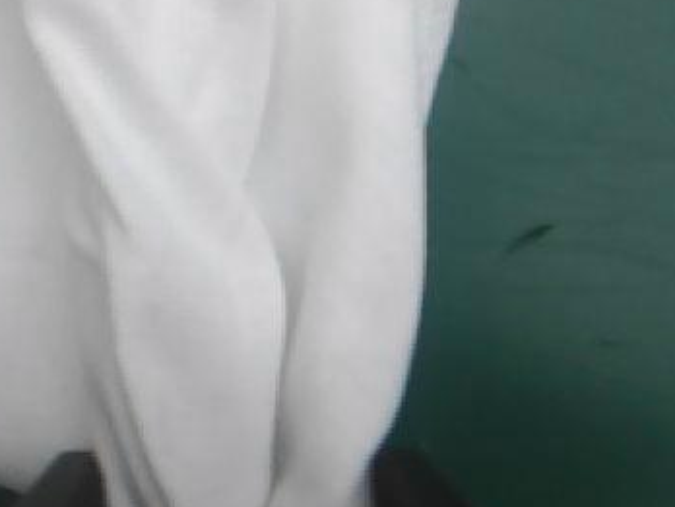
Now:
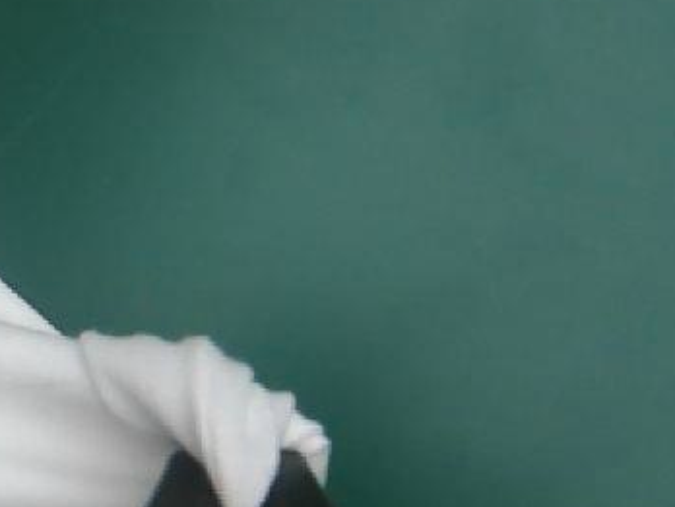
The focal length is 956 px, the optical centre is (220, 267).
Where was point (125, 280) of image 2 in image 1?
out of view
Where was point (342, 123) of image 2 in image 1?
out of view
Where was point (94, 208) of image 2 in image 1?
out of view
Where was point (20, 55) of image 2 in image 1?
out of view
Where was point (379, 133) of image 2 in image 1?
out of view
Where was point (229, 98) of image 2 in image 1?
out of view
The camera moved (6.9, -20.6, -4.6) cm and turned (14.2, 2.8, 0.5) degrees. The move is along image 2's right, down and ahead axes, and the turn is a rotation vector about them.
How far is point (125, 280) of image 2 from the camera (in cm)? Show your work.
Same point in image 1: out of view, so can't triangulate
Estimated depth ≈ 20.2 cm
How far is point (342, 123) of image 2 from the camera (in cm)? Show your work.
Same point in image 1: out of view, so can't triangulate
Estimated depth ≈ 20.3 cm
